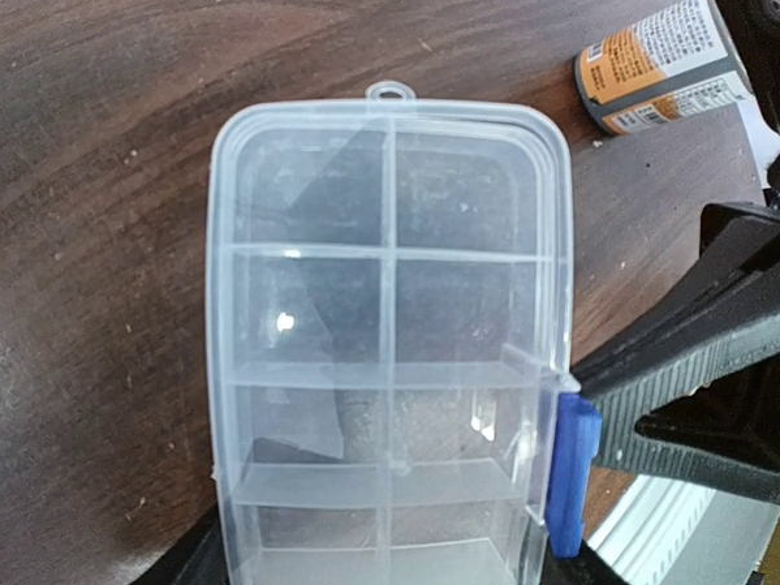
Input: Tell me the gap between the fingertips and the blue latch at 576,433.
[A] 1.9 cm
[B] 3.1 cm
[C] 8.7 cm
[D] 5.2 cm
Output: D
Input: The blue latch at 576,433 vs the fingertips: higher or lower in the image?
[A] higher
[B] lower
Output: A
